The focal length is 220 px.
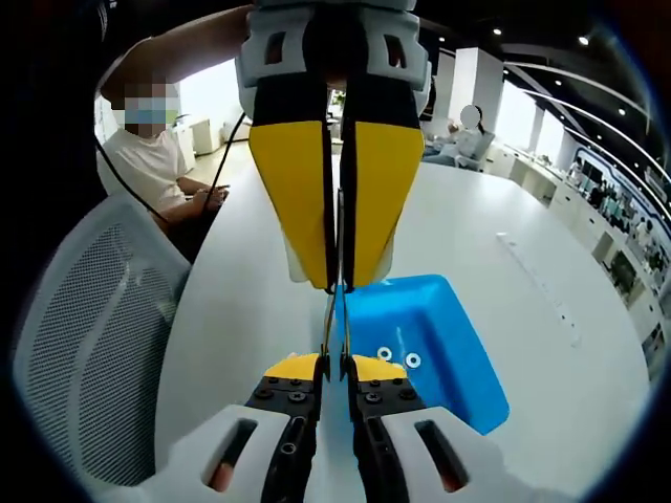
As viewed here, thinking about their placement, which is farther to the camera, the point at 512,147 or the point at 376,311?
the point at 512,147

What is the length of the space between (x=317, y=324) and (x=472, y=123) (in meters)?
2.24

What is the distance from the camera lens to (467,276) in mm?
296

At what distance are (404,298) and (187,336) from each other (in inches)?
9.59

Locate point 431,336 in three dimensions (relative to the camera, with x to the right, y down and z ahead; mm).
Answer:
(101, 88, 216)

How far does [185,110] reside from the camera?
2760mm

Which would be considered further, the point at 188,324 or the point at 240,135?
the point at 240,135

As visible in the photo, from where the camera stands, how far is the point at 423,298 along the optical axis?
230 millimetres

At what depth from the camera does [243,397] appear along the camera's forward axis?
159 mm

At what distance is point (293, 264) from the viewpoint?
0.192 feet

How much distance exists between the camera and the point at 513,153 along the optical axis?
6.651 ft

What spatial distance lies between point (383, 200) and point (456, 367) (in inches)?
8.02

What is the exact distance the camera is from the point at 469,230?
0.40 m

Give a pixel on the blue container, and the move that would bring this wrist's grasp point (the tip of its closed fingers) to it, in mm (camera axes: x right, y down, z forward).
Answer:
[453, 315], offset (111, -2, 70)

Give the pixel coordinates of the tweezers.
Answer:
(327, 326)

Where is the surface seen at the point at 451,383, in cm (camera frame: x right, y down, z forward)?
(11.2, 12.6, 17.4)

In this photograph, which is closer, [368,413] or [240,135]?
[368,413]

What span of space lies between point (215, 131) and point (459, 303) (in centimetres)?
442.4

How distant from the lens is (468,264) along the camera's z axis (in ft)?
1.04
